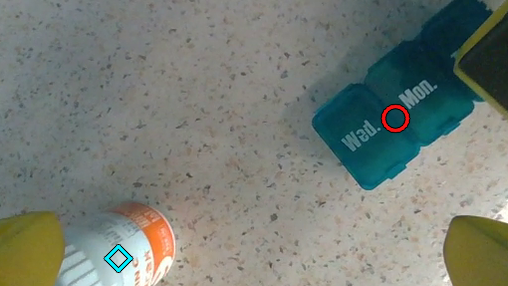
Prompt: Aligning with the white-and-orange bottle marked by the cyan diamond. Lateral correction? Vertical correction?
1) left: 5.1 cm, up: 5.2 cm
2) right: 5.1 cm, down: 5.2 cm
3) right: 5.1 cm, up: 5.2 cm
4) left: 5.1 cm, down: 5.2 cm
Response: 4

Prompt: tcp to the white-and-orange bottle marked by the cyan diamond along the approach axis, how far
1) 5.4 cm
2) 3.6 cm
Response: 2

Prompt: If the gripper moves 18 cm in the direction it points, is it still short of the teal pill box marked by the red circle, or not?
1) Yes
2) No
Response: 2

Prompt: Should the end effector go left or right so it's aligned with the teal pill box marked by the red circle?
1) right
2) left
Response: 1

